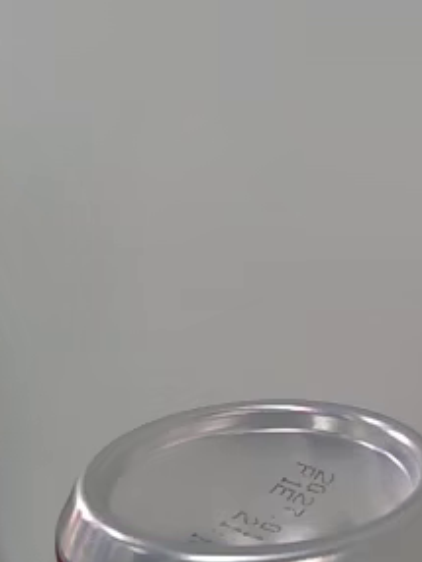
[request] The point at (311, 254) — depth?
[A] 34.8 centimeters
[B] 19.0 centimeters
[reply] A
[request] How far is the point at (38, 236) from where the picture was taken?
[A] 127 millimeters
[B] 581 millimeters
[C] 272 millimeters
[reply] B
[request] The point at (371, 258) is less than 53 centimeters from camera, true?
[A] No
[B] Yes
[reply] B
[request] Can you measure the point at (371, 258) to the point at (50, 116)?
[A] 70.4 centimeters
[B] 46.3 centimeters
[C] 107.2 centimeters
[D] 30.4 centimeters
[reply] D
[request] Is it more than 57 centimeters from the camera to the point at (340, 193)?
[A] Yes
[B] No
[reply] B
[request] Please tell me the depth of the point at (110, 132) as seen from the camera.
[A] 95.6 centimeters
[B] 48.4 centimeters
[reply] B
